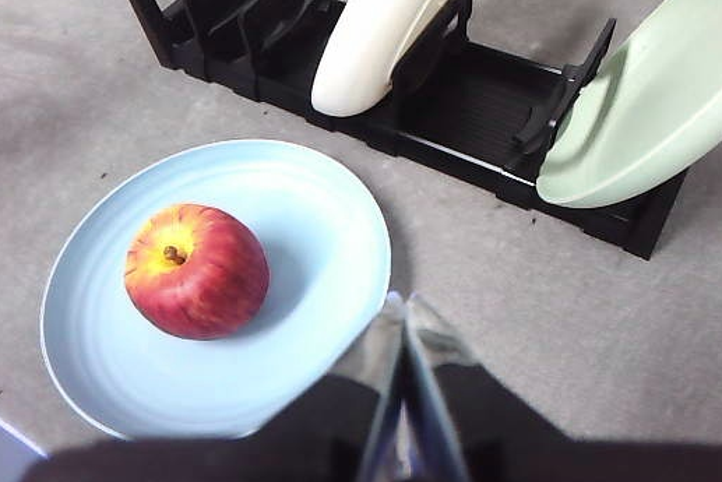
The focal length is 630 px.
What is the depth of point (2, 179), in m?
0.451
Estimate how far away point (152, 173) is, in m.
0.412
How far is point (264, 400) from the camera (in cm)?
33.7
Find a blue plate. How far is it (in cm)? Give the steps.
Pixel: (140, 382)
Endpoints: (69, 403), (351, 174)
Size in the image = √((351 - 69)² + (403 - 174)²) = 363 px
Physical size ≈ 19.9 cm
Distance = focal length × physical size / size in the image = 630 × 19.9 / 363 = 34.5 cm
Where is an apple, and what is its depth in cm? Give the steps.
Pixel: (196, 274)
Endpoints: (137, 233), (255, 312)
Size in the image = √((255 - 137)² + (312 - 233)²) = 142 px
Physical size ≈ 7.4 cm
Distance = focal length × physical size / size in the image = 630 × 7.4 / 142 = 32.8 cm
